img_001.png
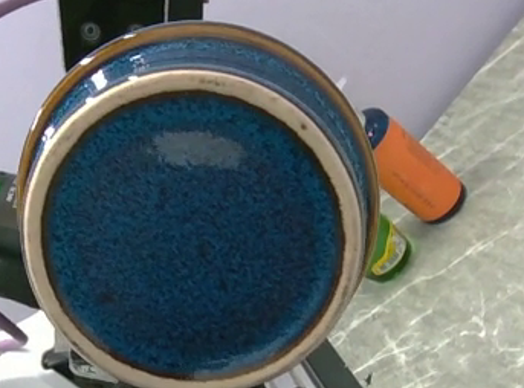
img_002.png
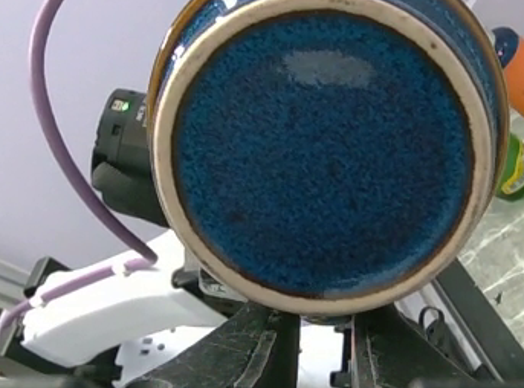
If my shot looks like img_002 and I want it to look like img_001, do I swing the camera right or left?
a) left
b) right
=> b)
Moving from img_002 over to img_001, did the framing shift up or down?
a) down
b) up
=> b)
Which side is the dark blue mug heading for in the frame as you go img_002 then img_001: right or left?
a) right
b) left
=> b)
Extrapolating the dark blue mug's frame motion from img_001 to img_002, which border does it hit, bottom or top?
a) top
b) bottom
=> a)
